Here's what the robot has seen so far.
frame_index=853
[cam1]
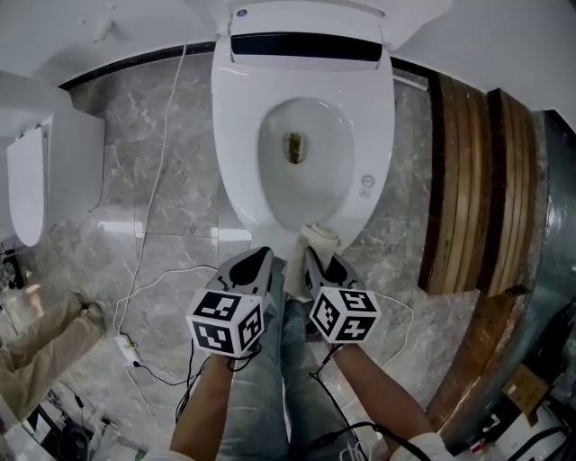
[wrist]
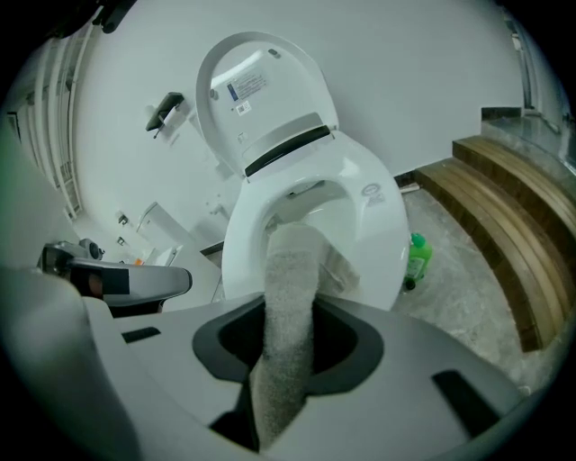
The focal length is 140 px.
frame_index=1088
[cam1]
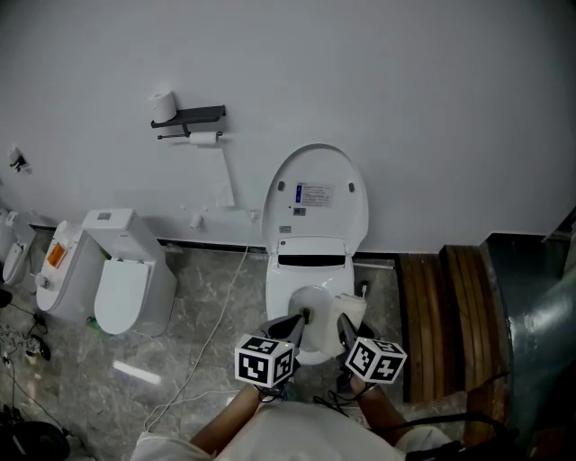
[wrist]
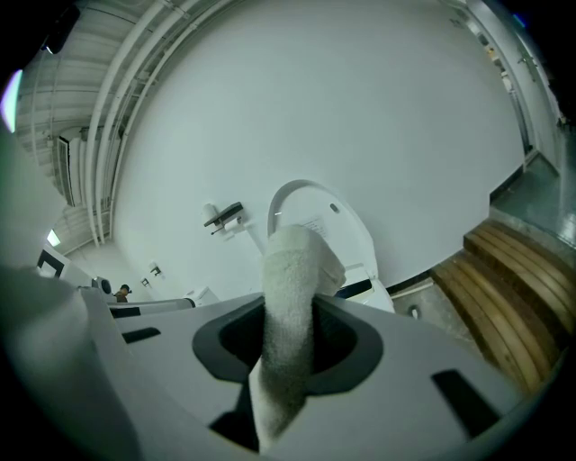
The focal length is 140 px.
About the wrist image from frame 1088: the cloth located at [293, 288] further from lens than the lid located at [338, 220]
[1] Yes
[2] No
2
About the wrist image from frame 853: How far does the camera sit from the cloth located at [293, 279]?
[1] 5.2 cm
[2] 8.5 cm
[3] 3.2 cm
2
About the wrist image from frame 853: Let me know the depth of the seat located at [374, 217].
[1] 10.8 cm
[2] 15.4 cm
2
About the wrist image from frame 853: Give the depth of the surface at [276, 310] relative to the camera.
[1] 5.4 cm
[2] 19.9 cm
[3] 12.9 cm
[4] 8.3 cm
4
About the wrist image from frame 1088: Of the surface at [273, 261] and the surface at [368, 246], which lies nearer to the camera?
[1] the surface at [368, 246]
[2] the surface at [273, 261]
2
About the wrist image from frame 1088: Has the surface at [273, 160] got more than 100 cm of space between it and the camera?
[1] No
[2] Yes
1
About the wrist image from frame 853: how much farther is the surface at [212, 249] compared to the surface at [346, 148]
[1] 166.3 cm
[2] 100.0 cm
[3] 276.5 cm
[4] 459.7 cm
2
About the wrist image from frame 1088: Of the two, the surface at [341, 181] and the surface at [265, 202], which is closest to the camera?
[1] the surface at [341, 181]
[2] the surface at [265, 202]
1
